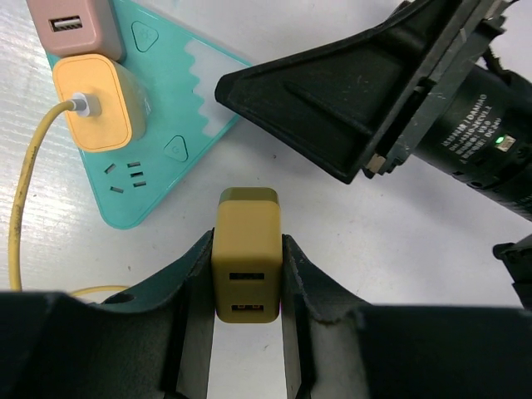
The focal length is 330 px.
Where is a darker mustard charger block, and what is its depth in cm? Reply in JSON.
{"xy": [247, 249], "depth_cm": 11.8}
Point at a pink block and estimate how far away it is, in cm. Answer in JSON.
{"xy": [75, 25], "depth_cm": 14.1}
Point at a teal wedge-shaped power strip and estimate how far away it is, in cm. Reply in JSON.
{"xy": [179, 108], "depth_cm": 19.7}
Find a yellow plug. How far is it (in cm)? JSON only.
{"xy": [91, 100], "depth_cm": 14.7}
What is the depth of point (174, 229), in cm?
25.3
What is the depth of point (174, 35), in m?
0.186
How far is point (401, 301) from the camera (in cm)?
36.7
